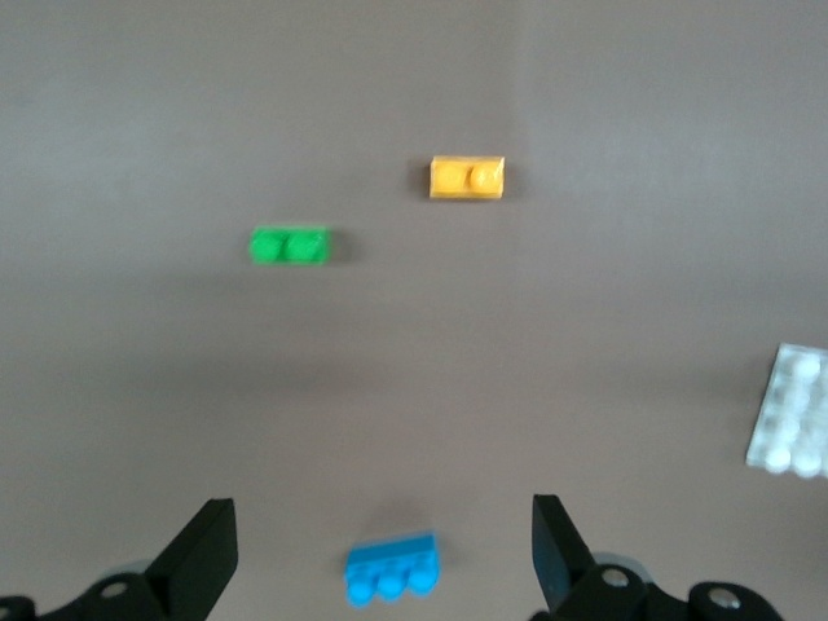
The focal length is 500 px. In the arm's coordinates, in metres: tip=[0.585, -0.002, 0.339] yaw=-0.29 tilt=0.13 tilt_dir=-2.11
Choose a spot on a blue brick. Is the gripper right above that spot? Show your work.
Blue brick: pixel (392, 572)
Going straight down, the gripper lands at: (418, 305)
Gap right in the picture ≈ -0.029 m
Gap up in the picture ≈ -0.263 m
Picture right, in the arm's axes = (cos(yaw), sin(yaw)) = (cos(-0.29), sin(-0.29)) = (0.958, -0.286)
Picture up, in the arm's axes = (-sin(yaw), cos(yaw)) = (0.286, 0.958)
Move = gap right * picture right + gap up * picture up = -0.029 * (0.958, -0.286) + (-0.263) * (0.286, 0.958) = (-0.103, -0.244) m
Target = tip + move = (0.585, -0.002) + (-0.103, -0.244) = (0.482, -0.246) m
Length of the move = sqrt((-0.103)^2 + (-0.244)^2) = 0.265 m
Lined up (within 0.02 m)? 0.265 >= 0.02, so no
